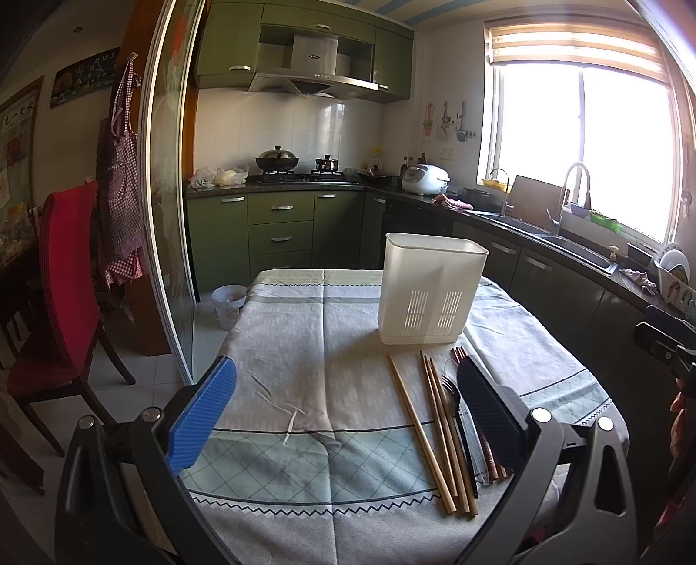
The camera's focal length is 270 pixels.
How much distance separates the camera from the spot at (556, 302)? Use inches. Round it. The depth is 31 inches.
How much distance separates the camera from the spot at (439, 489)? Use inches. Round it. The depth is 7 inches.
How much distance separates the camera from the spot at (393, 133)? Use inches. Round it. The depth is 85 inches.
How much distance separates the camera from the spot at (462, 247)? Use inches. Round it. The depth is 15 inches.
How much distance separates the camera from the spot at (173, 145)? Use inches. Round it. The depth is 41 inches.
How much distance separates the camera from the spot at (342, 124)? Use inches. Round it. The depth is 83 inches.
